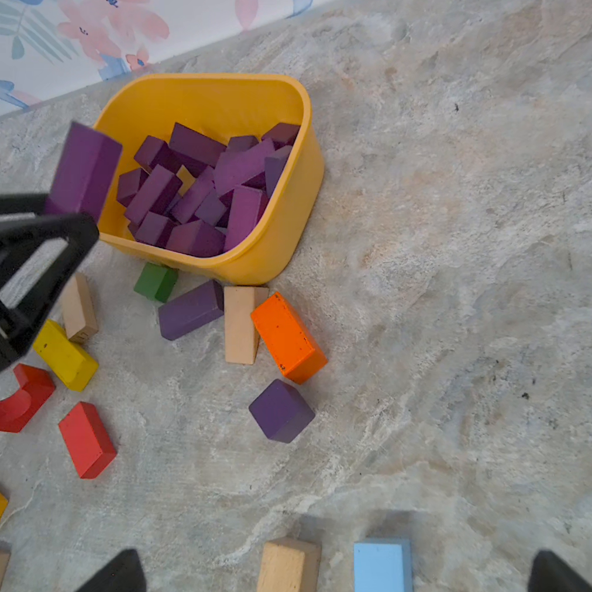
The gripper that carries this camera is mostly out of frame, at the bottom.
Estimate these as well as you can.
The lateral offset of the purple cube at (281, 410) from the gripper fingertips is five centimetres left.
The lateral offset of the green block at (154, 283) from the gripper fingertips is nineteen centimetres left.
The lateral offset of the orange block at (288, 337) from the gripper fingertips is five centimetres left.
The lateral offset of the tan bar at (240, 324) from the gripper fingertips is nine centimetres left.
The gripper's remaining advance to be level with the green block at (154, 283) is thirty-one centimetres.
The approach-axis offset between the TCP and the tan bar at (240, 324) is twenty-six centimetres.
